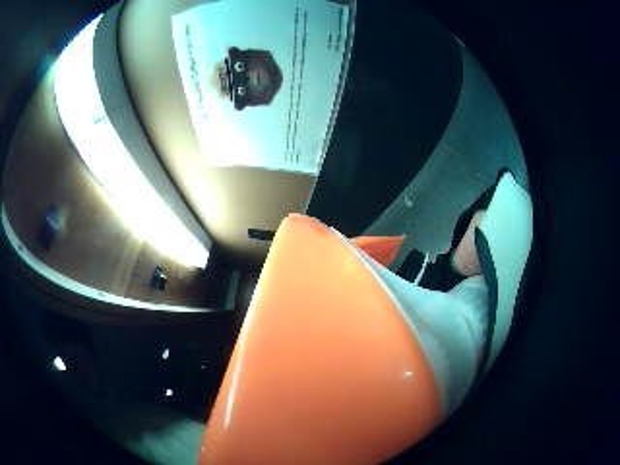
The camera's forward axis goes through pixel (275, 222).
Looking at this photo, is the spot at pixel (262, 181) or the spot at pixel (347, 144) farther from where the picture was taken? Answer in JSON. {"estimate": "spot at pixel (262, 181)"}
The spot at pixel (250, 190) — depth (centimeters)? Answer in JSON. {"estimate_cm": 35.6}
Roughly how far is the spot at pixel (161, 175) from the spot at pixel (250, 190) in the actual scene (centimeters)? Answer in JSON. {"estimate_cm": 22.6}
